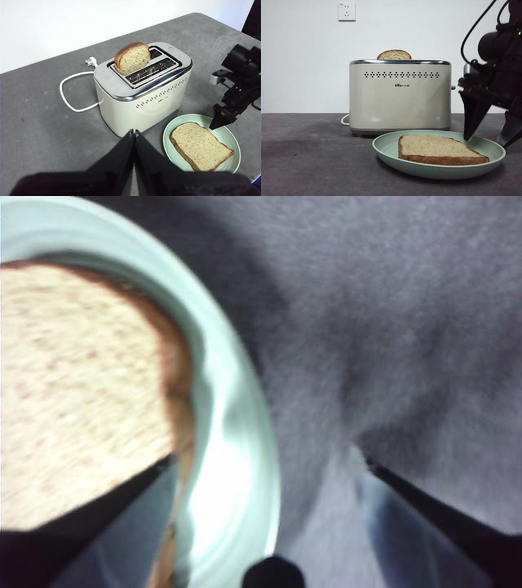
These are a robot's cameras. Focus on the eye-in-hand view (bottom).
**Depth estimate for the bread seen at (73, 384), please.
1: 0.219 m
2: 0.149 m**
2: 0.149 m

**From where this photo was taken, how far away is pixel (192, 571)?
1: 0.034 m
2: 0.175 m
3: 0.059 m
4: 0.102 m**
2: 0.175 m

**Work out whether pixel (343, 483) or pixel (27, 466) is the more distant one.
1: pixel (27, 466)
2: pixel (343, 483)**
1: pixel (27, 466)

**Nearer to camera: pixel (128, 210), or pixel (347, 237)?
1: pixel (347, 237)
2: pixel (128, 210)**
1: pixel (347, 237)

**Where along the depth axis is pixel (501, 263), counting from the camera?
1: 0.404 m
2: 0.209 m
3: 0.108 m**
3: 0.108 m

